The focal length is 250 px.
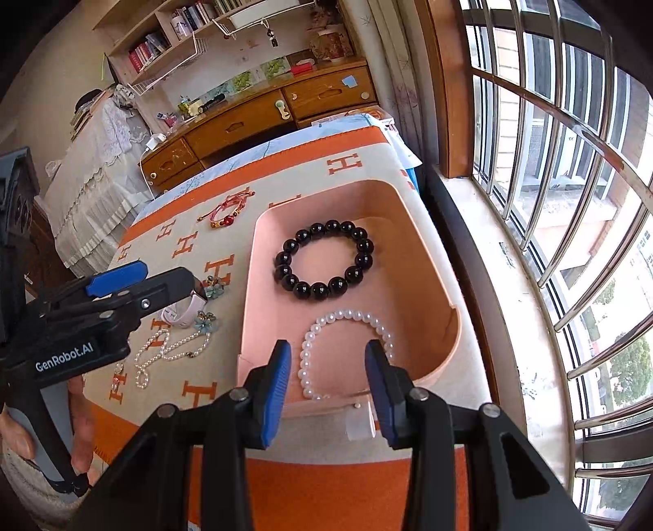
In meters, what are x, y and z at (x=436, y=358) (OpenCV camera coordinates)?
(0.068, 0.048, 0.140)

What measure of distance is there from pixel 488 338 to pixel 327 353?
619 millimetres

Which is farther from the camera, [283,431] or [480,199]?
[480,199]

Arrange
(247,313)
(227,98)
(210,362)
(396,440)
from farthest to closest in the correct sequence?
(227,98)
(210,362)
(247,313)
(396,440)

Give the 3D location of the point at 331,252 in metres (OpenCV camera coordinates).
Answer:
(0.004, -0.027, 0.232)

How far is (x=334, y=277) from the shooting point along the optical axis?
0.199 metres

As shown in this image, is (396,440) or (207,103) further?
(207,103)

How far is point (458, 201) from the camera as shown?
27.39 inches

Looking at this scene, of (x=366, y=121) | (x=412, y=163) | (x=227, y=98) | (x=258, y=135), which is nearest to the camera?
(x=366, y=121)

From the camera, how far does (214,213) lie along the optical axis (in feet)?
1.159

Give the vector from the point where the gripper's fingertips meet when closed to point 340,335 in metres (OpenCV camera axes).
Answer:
(0.008, 0.003, 0.053)

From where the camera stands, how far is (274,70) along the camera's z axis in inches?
40.01

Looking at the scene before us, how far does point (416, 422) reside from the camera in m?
0.064

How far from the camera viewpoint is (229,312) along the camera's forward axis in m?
0.232

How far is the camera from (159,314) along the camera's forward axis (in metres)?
0.269

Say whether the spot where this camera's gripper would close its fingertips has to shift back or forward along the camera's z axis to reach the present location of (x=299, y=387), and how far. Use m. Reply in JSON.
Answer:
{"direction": "forward", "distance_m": 0.039}

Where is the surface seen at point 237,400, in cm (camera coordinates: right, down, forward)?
(-2.9, 3.8, 7.0)

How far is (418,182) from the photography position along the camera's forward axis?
104.3 centimetres

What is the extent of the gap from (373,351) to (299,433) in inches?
3.89

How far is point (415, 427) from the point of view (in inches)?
2.46

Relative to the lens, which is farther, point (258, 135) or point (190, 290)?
point (258, 135)

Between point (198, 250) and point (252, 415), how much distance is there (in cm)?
30.5

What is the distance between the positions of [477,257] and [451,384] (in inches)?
22.84

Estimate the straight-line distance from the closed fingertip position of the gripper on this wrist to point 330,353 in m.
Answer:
0.049

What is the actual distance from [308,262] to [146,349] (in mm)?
234

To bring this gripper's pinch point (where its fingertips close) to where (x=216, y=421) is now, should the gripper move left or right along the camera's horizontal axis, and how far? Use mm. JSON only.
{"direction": "left", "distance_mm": 34}

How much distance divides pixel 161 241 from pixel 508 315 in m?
0.746
